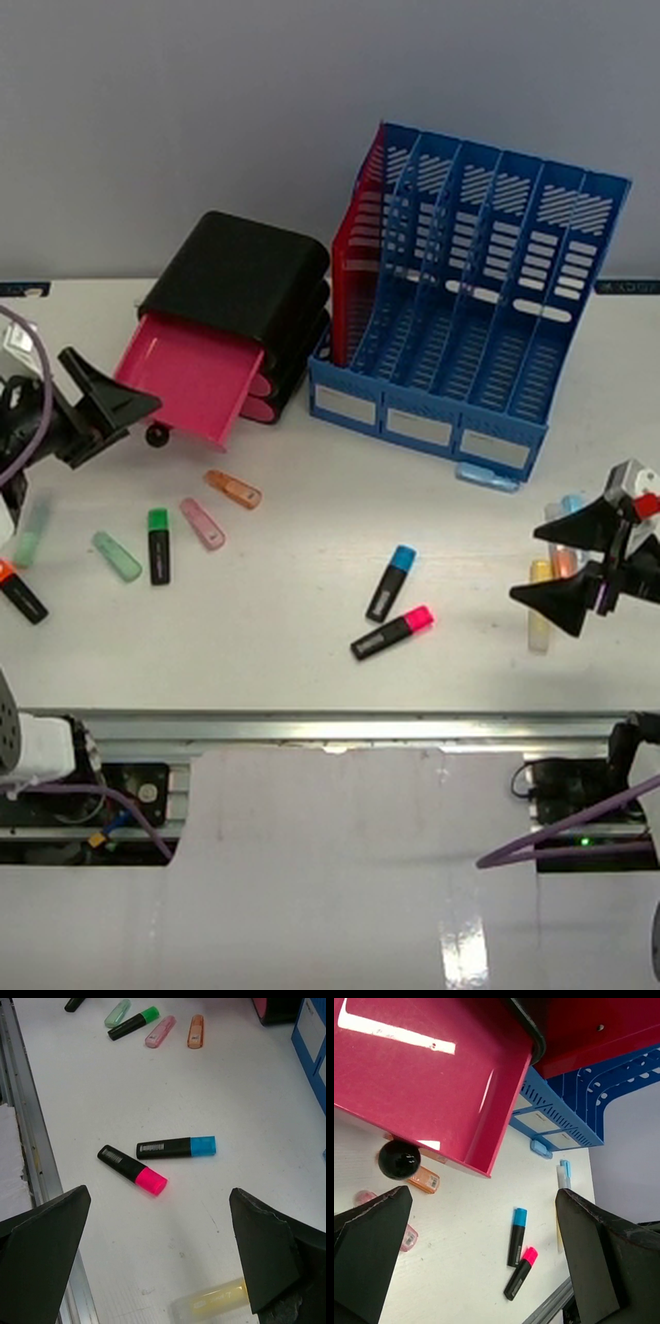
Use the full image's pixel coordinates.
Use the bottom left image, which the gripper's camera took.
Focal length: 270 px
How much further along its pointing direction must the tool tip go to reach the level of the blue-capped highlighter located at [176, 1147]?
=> 15.5 centimeters
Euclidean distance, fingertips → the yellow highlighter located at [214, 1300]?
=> 16.5 centimeters
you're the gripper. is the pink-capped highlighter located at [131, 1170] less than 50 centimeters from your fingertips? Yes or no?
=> yes
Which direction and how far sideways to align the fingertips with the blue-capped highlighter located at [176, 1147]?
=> 1.4 centimeters to the right
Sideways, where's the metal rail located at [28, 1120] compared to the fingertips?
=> 23.5 centimeters to the left
